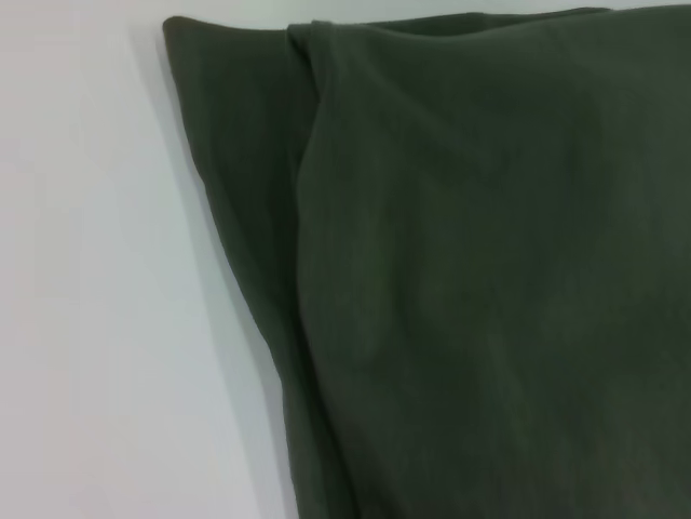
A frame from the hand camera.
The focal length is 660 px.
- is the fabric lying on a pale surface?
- yes, the fabric is lying on a pale surface.
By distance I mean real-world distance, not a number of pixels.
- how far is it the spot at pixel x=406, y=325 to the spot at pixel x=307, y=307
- 3.4 cm
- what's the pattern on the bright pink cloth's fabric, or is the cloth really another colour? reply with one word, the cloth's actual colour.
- green
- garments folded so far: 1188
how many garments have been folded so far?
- 1188 garments
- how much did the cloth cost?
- i can't tell the price of the cloth from the photo.
